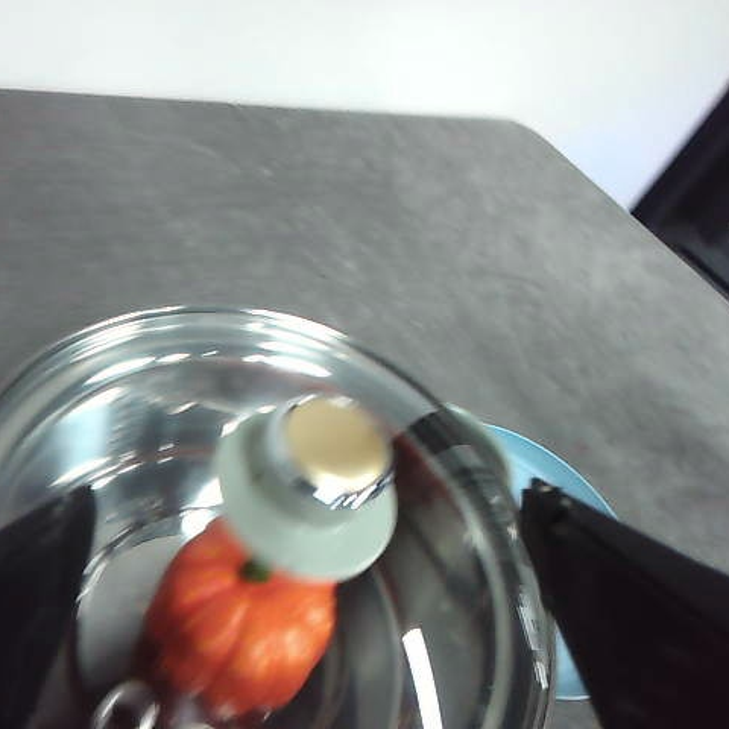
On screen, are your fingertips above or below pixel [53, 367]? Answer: Below.
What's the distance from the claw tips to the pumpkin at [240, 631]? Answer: 16.0cm.
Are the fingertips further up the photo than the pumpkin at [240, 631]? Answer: Yes.
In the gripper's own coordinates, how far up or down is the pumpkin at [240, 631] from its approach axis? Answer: Down: 12.0cm.
